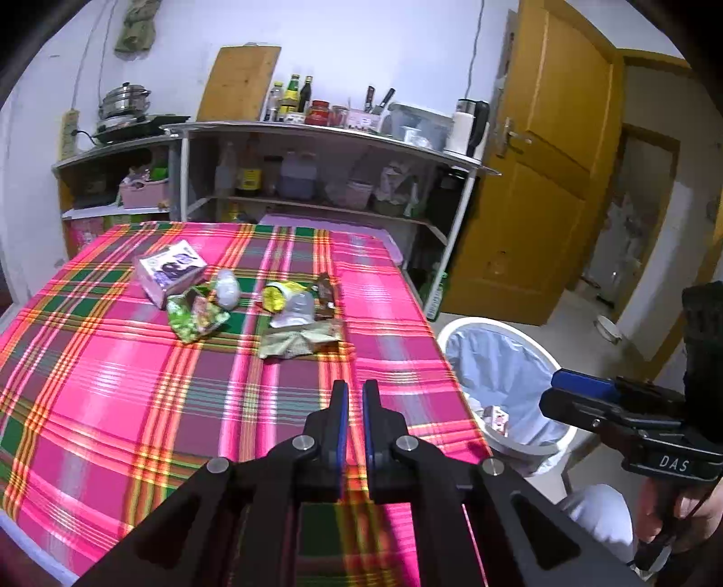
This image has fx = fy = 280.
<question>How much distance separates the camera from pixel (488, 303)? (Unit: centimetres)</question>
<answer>133.1 centimetres</answer>
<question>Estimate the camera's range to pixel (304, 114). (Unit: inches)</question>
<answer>36.8 inches</answer>
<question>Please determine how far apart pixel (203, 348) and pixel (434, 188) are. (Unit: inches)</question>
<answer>51.2 inches</answer>
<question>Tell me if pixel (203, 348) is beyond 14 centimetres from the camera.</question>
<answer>yes</answer>
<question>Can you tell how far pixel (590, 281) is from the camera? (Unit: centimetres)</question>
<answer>229.3 centimetres</answer>
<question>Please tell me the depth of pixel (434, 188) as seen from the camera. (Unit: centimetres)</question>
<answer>122.4 centimetres</answer>
